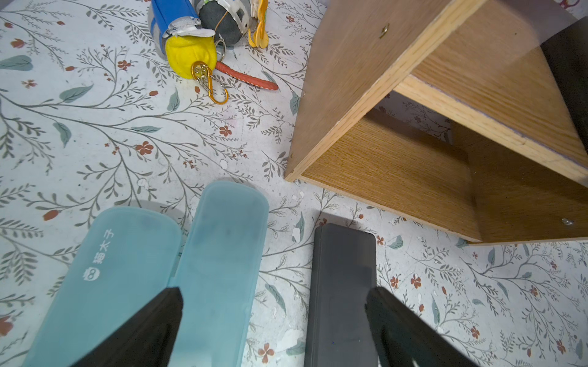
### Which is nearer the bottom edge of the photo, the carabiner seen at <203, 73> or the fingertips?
the fingertips

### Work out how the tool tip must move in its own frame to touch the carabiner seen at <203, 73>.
9.0 centimetres left, 8.5 centimetres up, 20.7 centimetres forward

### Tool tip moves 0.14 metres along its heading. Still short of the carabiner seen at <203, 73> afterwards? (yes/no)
yes

